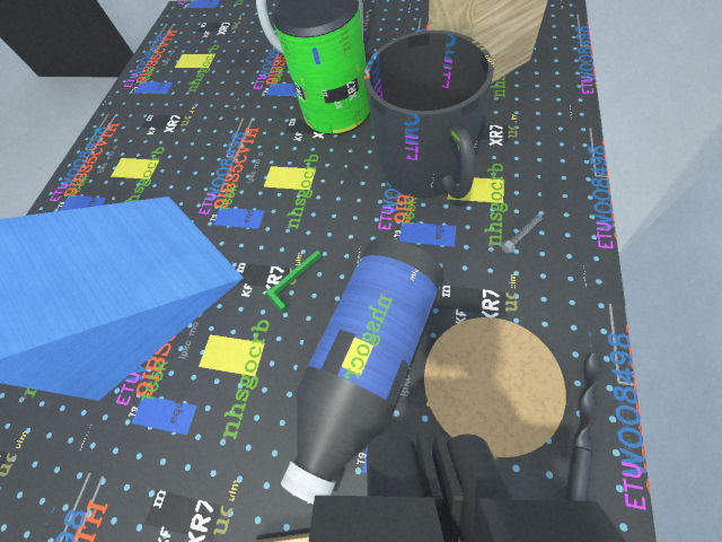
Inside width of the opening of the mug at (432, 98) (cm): 8.6
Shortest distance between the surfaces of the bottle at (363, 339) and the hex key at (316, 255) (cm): 4.9
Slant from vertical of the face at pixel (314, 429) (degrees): 59
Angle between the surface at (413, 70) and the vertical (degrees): 2
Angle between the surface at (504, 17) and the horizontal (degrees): 90
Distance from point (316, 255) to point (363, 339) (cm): 11.7
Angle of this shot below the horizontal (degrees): 63
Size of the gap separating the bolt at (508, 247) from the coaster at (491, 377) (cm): 5.8
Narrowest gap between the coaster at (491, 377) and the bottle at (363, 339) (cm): 1.7
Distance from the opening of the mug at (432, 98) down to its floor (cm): 9.6
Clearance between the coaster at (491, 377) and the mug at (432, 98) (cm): 9.6
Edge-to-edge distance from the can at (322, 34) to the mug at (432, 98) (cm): 3.8
